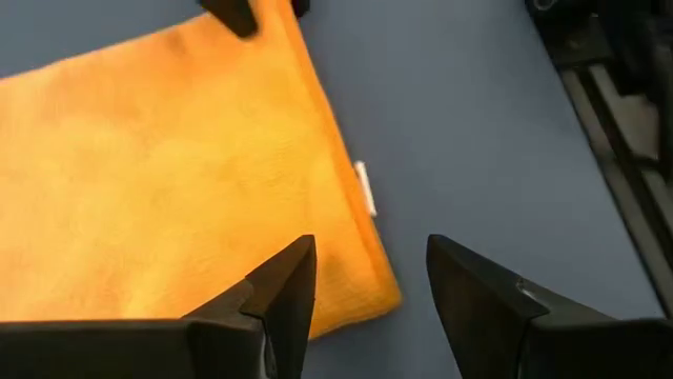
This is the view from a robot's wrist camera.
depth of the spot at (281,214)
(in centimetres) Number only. 13.7
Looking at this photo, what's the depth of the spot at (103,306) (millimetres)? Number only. 129
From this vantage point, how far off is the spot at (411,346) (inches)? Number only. 4.6
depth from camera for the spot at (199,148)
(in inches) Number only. 6.0
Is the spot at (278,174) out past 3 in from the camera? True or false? True.
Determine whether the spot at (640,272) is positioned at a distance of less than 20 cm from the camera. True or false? True.
